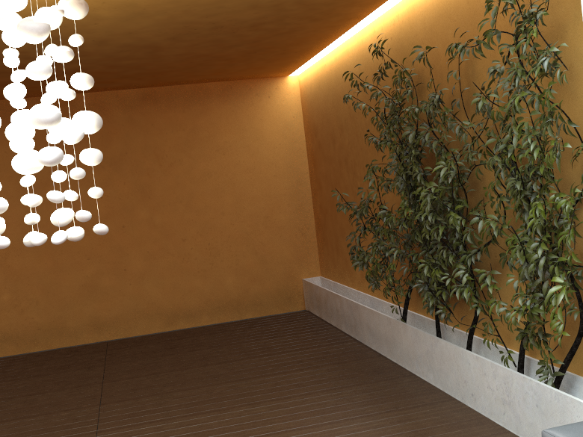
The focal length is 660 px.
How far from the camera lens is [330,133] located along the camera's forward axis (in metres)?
7.48

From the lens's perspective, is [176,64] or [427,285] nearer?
[427,285]

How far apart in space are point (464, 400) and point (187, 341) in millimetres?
3668

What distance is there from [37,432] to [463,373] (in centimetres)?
312

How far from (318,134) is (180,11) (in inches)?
131

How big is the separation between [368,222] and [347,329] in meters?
1.75

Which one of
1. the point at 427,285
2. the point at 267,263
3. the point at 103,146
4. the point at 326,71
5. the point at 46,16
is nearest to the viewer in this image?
the point at 46,16

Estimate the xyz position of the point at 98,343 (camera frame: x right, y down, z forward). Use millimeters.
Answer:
(-2286, 1486, 7762)

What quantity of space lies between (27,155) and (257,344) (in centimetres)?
424

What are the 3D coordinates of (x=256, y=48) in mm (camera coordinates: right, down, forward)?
(-342, -1674, 6477)

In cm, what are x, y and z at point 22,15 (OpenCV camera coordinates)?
(-183, -139, 442)

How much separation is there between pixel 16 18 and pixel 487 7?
2.50 m

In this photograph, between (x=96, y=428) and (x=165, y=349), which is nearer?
(x=96, y=428)

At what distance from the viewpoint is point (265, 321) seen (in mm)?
8031

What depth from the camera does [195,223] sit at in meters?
8.19

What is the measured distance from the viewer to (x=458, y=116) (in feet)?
15.4

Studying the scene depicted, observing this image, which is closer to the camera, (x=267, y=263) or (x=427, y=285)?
(x=427, y=285)

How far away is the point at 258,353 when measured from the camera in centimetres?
655

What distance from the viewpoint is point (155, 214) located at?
8064mm

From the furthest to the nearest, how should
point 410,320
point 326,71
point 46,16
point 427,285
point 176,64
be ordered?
point 326,71 → point 176,64 → point 410,320 → point 427,285 → point 46,16

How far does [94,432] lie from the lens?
4.77 metres

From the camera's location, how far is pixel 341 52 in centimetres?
681

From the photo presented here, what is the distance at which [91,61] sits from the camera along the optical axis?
614 centimetres
